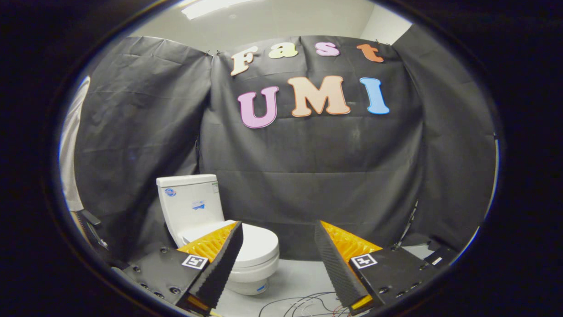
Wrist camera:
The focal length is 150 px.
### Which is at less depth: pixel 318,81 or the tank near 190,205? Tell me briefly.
Should be the tank near 190,205.

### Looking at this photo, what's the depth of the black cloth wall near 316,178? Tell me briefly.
Its depth is about 31.3 inches.

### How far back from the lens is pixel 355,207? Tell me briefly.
Pixel 355,207 sits about 28.0 inches away.

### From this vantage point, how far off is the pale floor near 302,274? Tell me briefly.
Somewhere near 20.7 inches.

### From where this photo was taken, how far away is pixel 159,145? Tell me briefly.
Approximately 28.7 inches.

